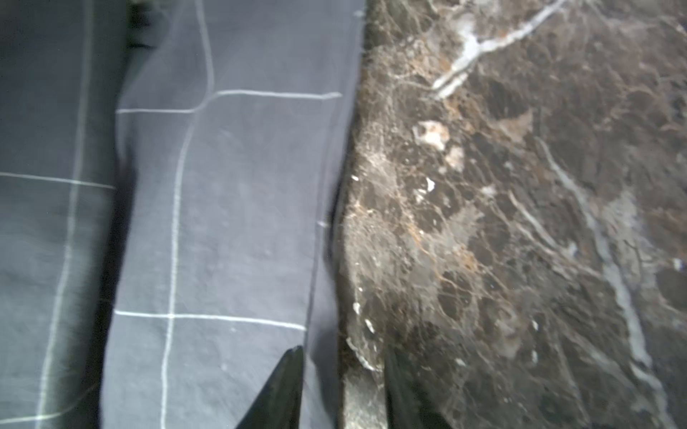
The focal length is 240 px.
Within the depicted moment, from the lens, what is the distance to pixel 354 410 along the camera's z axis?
0.112 meters

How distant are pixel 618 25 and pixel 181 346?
243 mm

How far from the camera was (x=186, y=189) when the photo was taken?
0.396 ft

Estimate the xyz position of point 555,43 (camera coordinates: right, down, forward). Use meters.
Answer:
(0.098, -0.075, 0.109)

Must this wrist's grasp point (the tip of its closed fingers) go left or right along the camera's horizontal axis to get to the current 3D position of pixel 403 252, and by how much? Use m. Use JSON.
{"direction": "right", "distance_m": 0.029}

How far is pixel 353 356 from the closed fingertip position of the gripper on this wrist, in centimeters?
2.2

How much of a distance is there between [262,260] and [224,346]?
45 mm

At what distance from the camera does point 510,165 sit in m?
0.108

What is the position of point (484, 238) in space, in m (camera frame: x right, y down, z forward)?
(0.065, 0.008, 0.108)

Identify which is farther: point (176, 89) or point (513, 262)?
point (176, 89)

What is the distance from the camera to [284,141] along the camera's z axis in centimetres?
11.8

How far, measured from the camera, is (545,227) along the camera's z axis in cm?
10.4

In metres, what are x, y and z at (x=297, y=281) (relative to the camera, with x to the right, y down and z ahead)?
(-0.020, 0.027, 0.112)

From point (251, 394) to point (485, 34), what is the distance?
0.196 metres

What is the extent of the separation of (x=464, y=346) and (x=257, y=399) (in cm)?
8.7

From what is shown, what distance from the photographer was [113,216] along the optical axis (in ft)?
0.407

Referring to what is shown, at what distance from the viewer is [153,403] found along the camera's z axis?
11.7cm

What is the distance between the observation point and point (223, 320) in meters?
0.117

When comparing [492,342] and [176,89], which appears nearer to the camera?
[492,342]

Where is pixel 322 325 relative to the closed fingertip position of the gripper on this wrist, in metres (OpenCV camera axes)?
(-0.009, -0.004, 0.017)

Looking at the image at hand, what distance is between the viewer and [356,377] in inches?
4.45

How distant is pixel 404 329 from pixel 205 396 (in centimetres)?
10.0

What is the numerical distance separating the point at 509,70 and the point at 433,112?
0.038 metres

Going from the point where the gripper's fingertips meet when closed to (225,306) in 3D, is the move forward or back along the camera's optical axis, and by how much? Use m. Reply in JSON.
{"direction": "forward", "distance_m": 0.019}
